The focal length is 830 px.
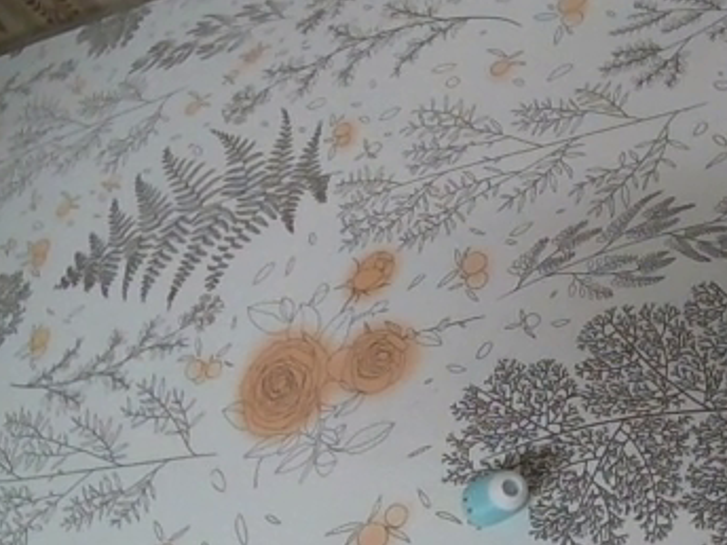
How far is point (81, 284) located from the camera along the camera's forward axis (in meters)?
0.429

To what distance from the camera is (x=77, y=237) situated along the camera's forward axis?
450 mm

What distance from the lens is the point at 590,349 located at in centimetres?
27.4

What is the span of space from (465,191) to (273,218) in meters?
0.095

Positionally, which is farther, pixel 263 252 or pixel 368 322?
pixel 263 252

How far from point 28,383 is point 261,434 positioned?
0.475 ft

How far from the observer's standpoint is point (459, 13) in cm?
38.9

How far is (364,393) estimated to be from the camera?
0.312m

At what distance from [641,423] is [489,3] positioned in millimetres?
219

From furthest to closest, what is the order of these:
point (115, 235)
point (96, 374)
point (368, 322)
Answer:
point (115, 235) → point (96, 374) → point (368, 322)

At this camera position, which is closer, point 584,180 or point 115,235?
point 584,180

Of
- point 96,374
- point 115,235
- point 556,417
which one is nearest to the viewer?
point 556,417

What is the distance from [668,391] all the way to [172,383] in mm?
210

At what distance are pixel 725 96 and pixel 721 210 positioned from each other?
0.050 meters

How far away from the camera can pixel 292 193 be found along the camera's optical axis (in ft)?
1.265

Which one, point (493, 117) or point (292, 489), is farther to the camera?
point (493, 117)

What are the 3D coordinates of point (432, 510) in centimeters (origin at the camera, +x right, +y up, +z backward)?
(2.3, -8.0, -27.5)

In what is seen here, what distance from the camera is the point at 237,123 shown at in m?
0.430

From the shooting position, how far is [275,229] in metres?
0.379

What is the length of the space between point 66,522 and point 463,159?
22.3cm

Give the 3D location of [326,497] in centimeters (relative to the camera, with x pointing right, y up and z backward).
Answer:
(-1.3, -8.1, -29.9)

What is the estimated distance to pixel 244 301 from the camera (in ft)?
1.204

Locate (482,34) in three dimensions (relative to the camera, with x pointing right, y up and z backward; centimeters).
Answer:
(5.5, 10.8, -37.5)
